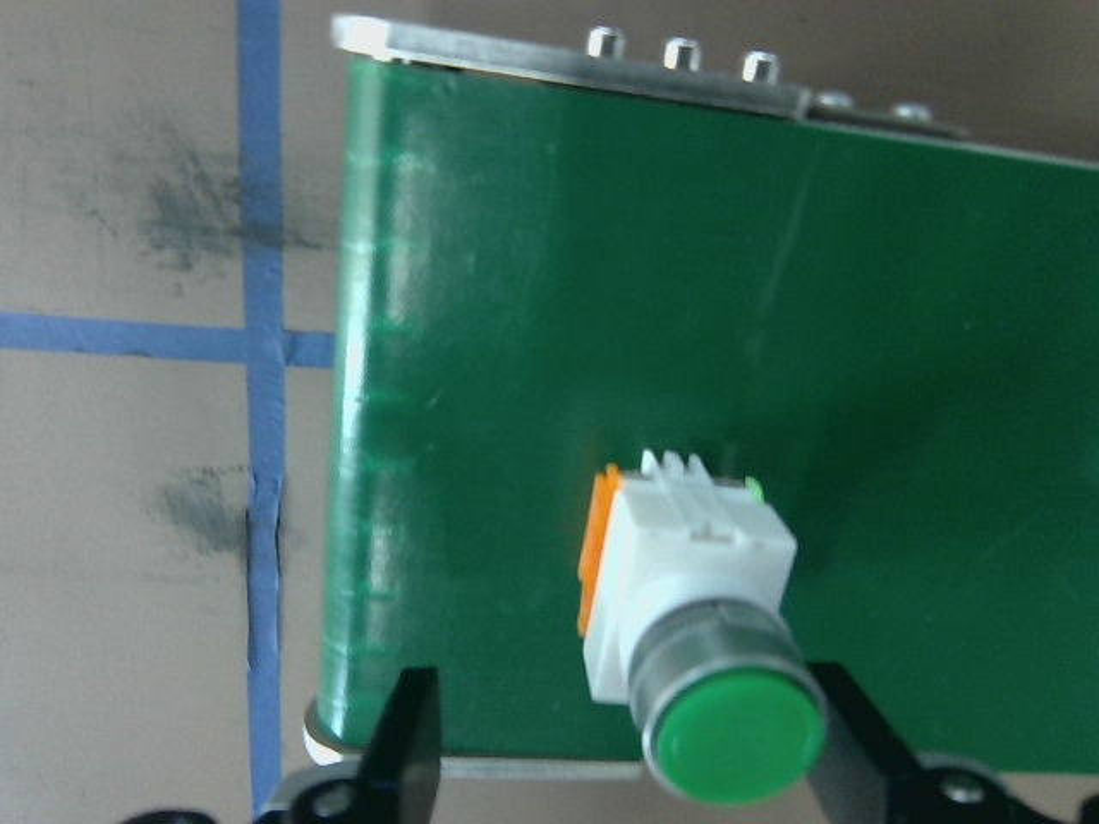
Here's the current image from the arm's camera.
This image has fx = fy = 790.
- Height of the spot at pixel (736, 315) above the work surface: 67 millimeters.
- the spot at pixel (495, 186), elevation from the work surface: 68 millimeters.
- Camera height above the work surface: 215 millimeters.
